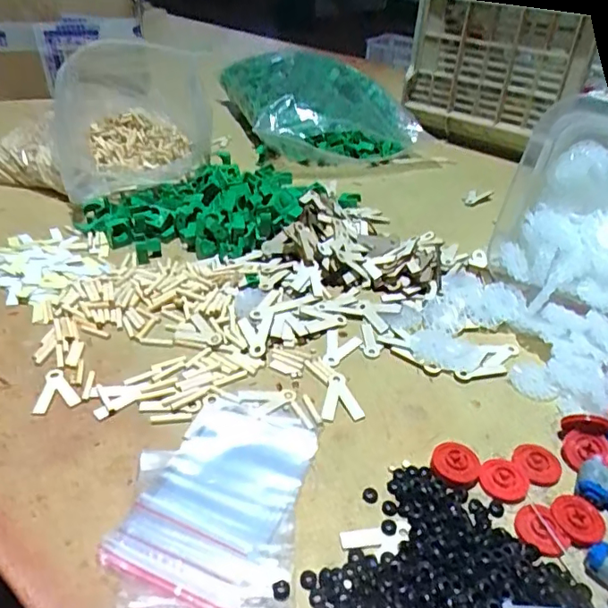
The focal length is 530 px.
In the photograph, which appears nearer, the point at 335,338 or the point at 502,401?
the point at 502,401

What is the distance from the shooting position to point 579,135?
53.1 cm

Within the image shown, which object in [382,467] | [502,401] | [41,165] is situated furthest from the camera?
[41,165]

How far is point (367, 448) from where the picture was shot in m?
0.381

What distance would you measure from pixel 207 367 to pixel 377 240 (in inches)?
9.31

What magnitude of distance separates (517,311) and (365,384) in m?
0.169

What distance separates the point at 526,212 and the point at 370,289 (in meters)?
0.171

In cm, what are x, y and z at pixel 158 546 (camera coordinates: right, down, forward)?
(-8.6, 14.3, 31.1)

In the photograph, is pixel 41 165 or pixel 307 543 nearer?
pixel 307 543

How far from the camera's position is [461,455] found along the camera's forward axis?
0.367m

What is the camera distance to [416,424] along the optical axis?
40.2 centimetres

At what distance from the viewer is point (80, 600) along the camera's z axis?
0.947 ft

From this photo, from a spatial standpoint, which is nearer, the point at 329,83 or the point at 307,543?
the point at 307,543

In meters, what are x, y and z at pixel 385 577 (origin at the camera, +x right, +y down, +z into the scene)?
(0.047, 0.156, 0.301)

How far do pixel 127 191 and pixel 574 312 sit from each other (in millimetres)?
481

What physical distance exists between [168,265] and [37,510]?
27.1 centimetres

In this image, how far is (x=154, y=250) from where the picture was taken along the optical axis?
56.4cm

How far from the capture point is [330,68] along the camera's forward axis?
830mm

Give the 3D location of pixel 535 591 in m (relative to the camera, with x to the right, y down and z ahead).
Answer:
(0.126, 0.156, 0.287)

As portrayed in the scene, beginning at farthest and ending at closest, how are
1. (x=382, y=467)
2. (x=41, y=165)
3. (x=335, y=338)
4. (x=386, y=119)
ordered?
1. (x=386, y=119)
2. (x=41, y=165)
3. (x=335, y=338)
4. (x=382, y=467)

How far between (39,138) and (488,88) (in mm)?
631

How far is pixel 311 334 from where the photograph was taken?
0.471 m

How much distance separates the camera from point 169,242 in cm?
58.1
